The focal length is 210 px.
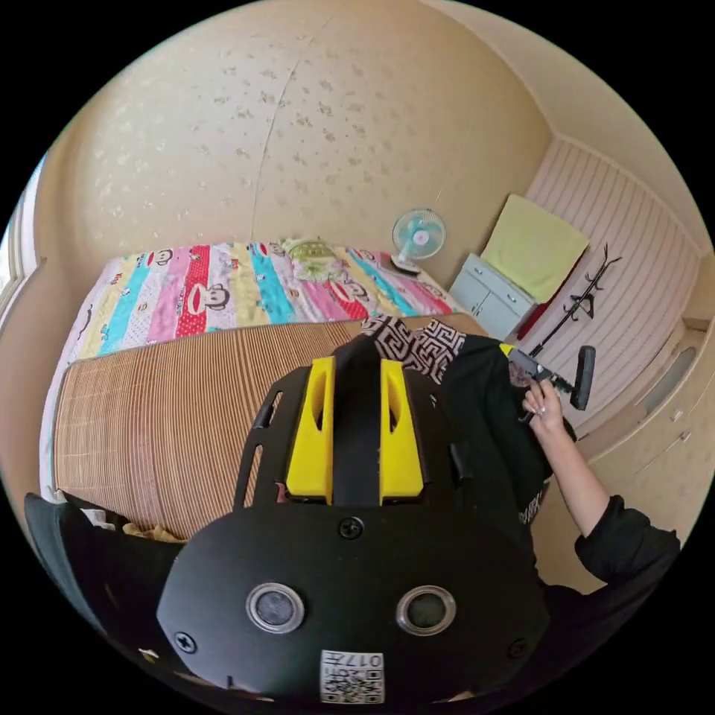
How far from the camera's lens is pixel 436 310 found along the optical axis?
118.1 cm

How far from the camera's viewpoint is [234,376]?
0.52 metres

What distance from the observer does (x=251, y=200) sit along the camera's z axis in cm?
89.8

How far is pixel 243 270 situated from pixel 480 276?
219.8cm

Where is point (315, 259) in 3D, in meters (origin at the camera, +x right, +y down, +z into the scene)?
(-0.258, -0.592, 1.078)

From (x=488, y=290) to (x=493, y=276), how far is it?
152mm

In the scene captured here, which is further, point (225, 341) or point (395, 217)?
point (395, 217)

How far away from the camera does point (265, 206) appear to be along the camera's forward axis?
966 millimetres

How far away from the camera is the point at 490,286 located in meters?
1.87

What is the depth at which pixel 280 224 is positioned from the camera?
1.10 m

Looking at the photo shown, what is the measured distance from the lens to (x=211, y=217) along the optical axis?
0.85m

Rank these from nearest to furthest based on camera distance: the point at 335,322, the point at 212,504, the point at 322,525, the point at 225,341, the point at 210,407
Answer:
the point at 322,525 → the point at 212,504 → the point at 210,407 → the point at 225,341 → the point at 335,322

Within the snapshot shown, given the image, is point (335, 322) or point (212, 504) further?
point (335, 322)

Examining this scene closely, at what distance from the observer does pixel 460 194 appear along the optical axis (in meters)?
1.38

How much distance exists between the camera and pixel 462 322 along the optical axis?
1.20m

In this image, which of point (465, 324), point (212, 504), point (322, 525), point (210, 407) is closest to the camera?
point (322, 525)

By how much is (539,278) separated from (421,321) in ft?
5.55

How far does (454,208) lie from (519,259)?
0.88 meters

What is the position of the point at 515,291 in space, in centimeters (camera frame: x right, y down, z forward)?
(153.6, -72.7, 167.1)

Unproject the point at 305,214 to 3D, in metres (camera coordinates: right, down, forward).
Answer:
(-0.358, -0.969, 1.118)

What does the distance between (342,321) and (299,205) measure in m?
0.90

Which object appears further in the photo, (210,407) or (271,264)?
(271,264)

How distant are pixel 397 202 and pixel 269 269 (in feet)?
3.64
